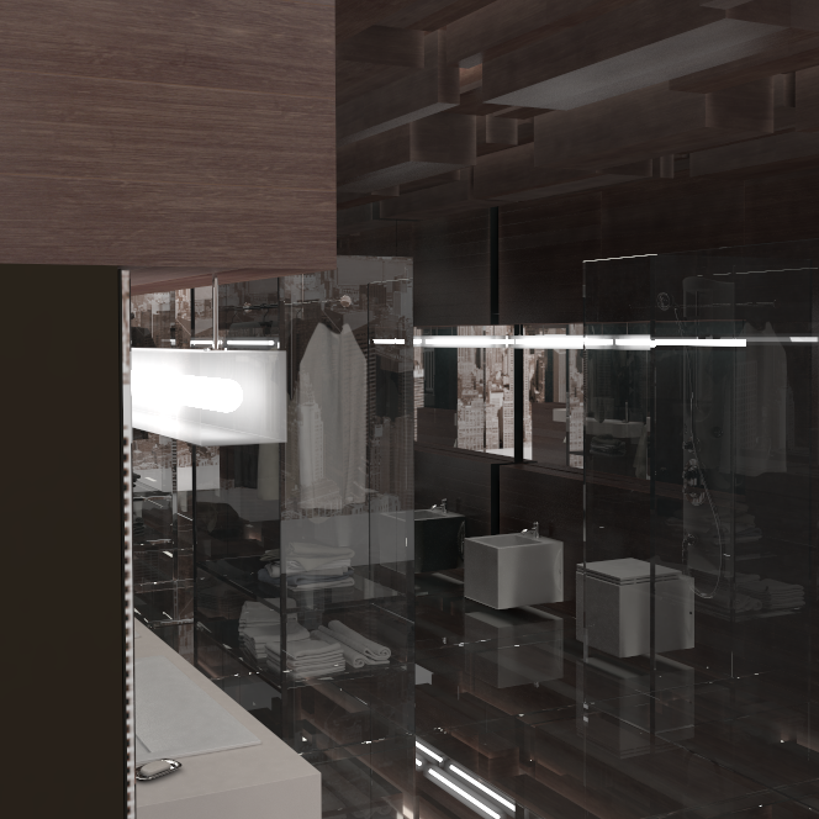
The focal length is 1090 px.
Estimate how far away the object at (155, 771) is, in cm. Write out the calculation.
Opposite edges: (135, 776), (181, 763)
Real span ≈ 9.4 cm
Span in the image = sqrt((181 - 135)^2 + (776 - 763)^2) = 48 px
Depth = focal length * real span / span in the image = 1090 * 9.4 / 48 = 213.5 cm
